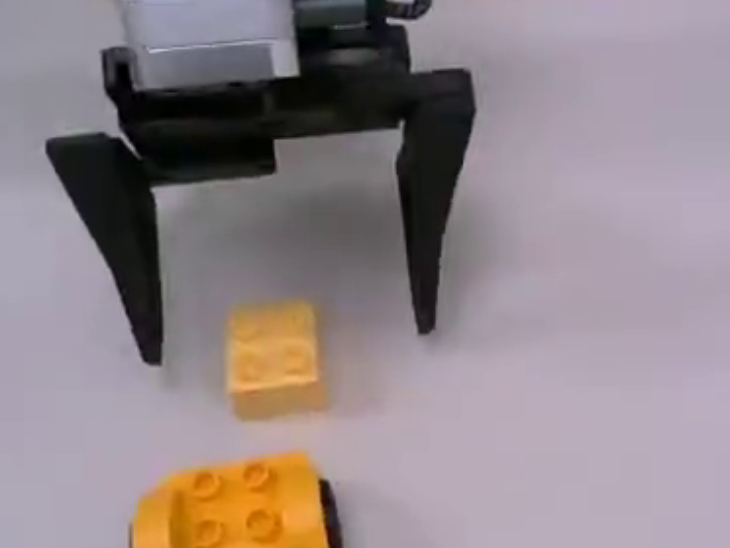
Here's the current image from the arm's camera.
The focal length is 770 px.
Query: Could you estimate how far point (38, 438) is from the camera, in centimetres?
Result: It's 27.4cm away.
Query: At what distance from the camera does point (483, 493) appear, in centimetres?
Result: Close to 24.6cm.
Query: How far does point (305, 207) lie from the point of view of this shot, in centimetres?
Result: 34.1cm from the camera.
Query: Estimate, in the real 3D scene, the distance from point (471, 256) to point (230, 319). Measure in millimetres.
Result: Around 101mm.
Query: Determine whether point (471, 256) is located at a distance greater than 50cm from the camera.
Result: No.
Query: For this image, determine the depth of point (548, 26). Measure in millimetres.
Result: The camera is 414mm from point (548, 26).
